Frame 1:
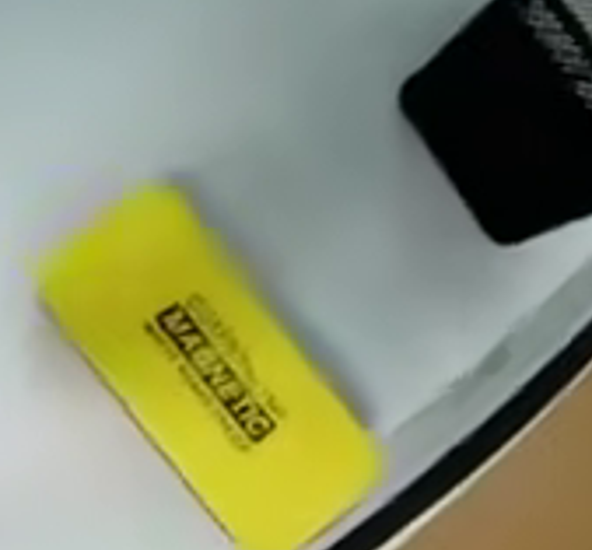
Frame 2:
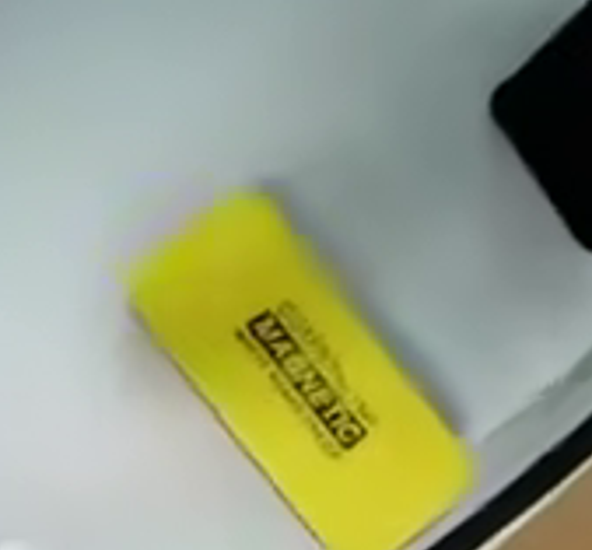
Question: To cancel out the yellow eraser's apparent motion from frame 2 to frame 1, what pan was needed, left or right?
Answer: Left.

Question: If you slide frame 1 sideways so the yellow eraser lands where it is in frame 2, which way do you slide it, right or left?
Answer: Right.

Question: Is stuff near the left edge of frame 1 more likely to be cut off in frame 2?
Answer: No.

